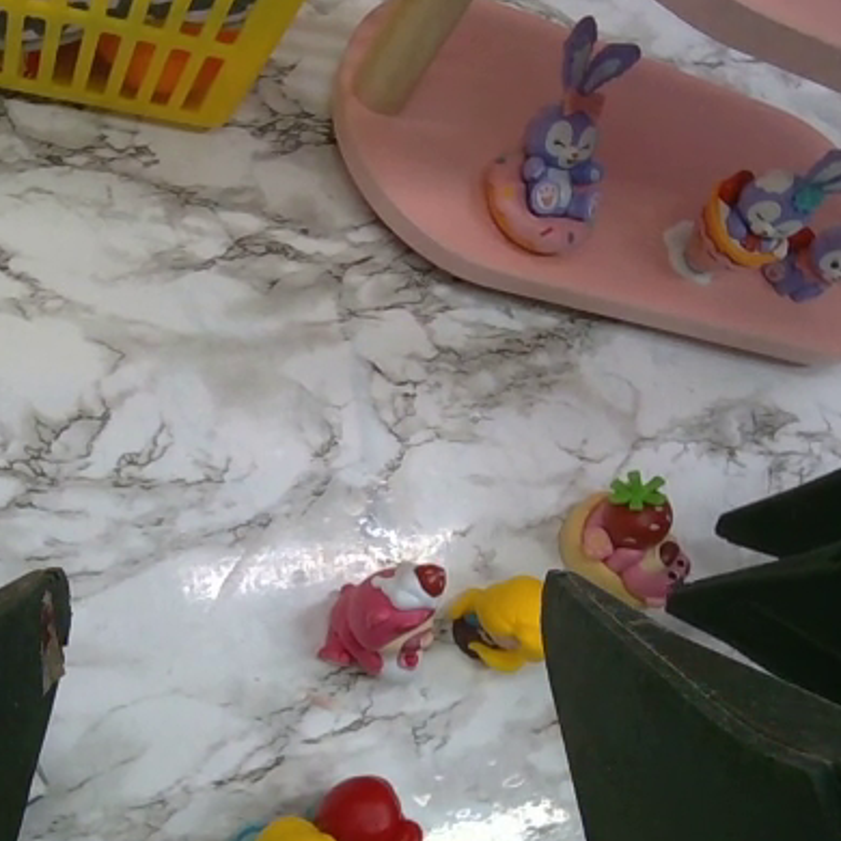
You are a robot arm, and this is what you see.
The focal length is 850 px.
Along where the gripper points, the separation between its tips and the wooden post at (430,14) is 312 millimetres.
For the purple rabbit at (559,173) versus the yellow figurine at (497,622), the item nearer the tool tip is the yellow figurine.
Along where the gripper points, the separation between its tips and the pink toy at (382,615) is 88 millimetres.
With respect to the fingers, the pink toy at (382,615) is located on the right.
